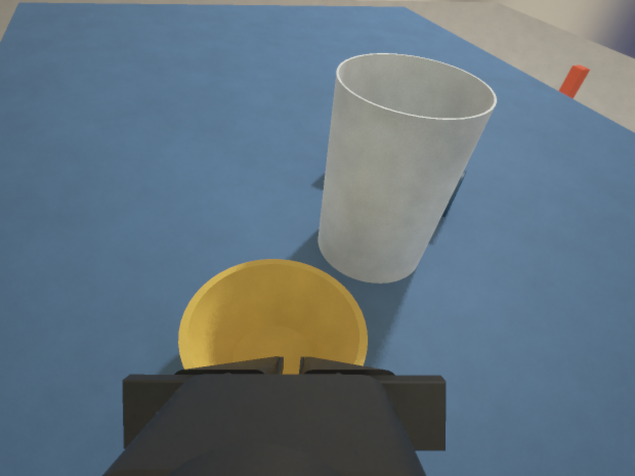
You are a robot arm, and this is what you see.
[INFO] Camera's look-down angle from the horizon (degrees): 43
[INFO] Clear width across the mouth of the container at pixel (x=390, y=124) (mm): 95
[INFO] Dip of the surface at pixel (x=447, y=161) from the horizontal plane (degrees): 88
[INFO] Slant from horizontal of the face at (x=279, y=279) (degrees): 60
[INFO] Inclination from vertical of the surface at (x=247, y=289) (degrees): 31
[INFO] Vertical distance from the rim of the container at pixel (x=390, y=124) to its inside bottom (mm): 137
